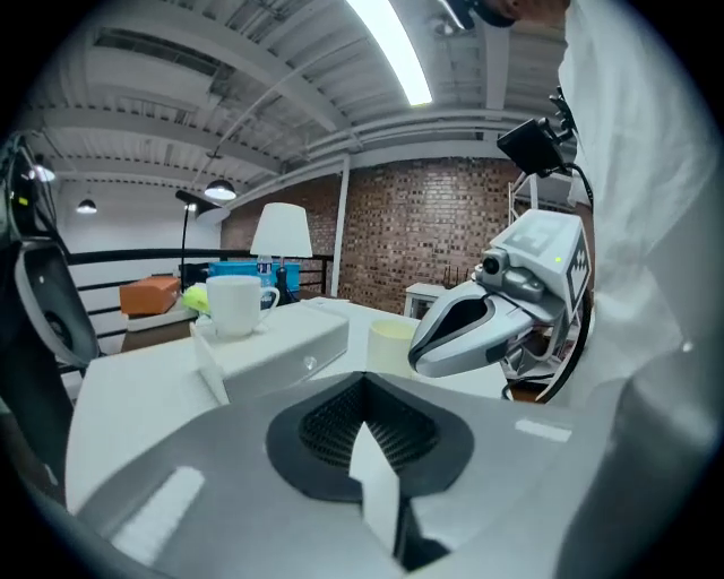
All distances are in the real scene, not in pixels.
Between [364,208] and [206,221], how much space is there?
201.3cm

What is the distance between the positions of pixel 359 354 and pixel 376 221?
2144 millimetres

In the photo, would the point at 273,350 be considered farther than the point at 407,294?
No

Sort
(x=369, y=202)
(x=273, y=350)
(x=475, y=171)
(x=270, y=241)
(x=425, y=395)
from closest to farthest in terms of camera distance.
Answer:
1. (x=425, y=395)
2. (x=273, y=350)
3. (x=270, y=241)
4. (x=475, y=171)
5. (x=369, y=202)

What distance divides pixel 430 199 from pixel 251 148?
10.546 ft

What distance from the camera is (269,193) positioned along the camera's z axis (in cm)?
329.4

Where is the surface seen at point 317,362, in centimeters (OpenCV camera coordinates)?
(-7.0, 11.8, 25.7)

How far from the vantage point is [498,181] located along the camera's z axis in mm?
1438

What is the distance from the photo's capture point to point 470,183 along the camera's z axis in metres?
1.599

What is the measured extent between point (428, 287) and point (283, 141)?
313.6cm

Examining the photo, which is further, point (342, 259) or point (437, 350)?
point (342, 259)

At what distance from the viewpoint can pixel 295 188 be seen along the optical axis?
288.2 centimetres

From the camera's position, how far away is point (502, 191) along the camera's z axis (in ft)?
4.705

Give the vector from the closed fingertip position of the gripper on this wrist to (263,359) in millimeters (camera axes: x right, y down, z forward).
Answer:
(-120, 27, 63)

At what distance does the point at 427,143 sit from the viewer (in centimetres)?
173.5

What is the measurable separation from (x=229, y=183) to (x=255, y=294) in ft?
9.949

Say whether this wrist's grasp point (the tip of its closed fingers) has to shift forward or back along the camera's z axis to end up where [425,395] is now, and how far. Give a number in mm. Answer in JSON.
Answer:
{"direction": "back", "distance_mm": 34}

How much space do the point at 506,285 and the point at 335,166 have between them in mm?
3059

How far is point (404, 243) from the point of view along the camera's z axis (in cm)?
206.2

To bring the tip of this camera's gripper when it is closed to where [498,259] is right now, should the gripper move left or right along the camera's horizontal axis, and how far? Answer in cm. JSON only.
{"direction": "right", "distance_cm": 11.3}

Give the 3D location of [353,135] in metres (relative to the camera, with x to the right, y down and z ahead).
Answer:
(-0.100, -1.926, 1.723)

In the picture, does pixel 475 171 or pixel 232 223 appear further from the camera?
pixel 232 223

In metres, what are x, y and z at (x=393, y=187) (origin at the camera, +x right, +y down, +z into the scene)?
(0.411, -1.327, 2.031)

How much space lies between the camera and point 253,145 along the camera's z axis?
7.279ft

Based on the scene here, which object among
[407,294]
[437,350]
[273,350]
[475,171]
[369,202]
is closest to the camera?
[437,350]

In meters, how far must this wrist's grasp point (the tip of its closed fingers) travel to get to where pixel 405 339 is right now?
0.133

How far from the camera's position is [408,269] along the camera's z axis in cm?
207.1
